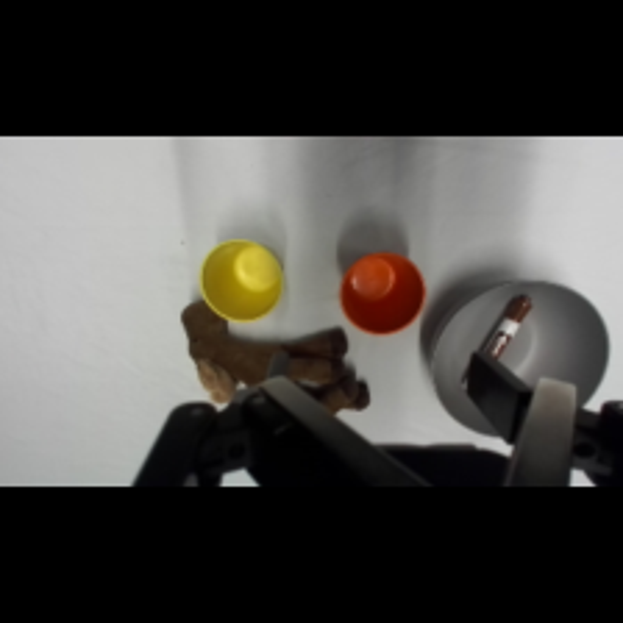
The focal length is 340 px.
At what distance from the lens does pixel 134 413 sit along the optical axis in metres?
0.448

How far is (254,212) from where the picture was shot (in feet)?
1.221

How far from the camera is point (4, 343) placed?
16.82 inches

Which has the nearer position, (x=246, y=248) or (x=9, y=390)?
(x=246, y=248)

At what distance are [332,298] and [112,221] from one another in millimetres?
265

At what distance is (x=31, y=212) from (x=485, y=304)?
52.7cm

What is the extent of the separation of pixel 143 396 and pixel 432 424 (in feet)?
1.241

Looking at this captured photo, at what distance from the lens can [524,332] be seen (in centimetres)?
39.5

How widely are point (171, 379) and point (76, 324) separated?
133 millimetres

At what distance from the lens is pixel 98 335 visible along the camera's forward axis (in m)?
0.419

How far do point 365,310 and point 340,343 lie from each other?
5.2 cm

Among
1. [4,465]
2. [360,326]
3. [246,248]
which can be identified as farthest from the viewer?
[4,465]

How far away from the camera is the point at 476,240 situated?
37.1 cm

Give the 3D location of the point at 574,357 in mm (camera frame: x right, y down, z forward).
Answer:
(289, 46, 371)

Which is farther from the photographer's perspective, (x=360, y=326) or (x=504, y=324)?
(x=504, y=324)

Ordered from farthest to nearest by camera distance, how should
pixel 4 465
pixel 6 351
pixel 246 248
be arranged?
pixel 4 465, pixel 6 351, pixel 246 248

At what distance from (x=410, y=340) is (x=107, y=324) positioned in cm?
37.2

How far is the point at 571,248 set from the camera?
14.56 inches

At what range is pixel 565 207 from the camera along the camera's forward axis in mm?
359

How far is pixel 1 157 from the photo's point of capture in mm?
366

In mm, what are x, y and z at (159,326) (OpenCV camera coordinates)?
(-188, 14, 413)

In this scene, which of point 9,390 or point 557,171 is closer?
point 557,171

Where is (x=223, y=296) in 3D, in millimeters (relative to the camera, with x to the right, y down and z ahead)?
(-92, -20, 349)
